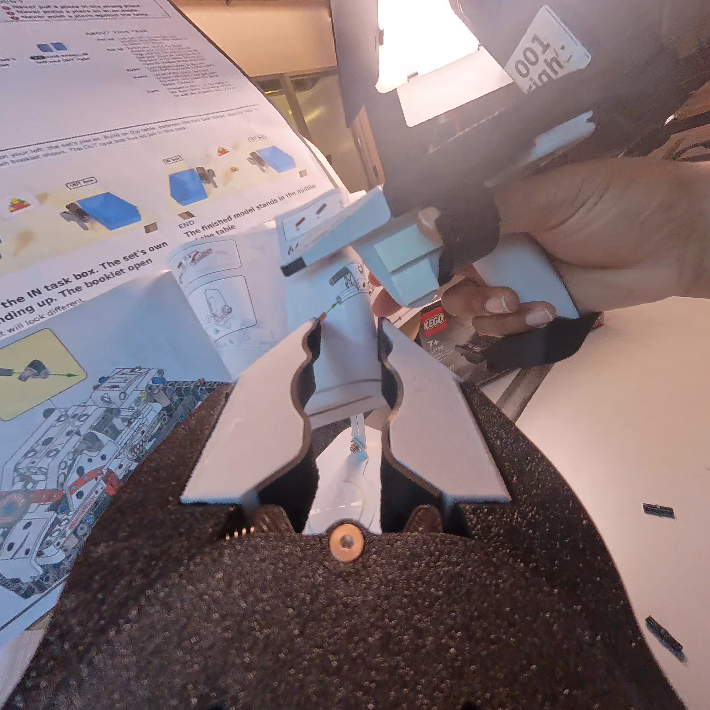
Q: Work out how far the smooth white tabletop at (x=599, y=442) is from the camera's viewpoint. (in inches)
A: 11.2 in
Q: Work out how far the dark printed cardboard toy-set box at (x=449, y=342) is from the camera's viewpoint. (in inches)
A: 14.4 in
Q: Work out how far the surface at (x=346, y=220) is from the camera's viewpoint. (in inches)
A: 5.5 in
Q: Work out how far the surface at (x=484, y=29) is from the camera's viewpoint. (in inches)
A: 5.8 in
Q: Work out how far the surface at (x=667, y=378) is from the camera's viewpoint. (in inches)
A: 12.4 in
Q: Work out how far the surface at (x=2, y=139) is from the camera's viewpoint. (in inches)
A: 7.2 in
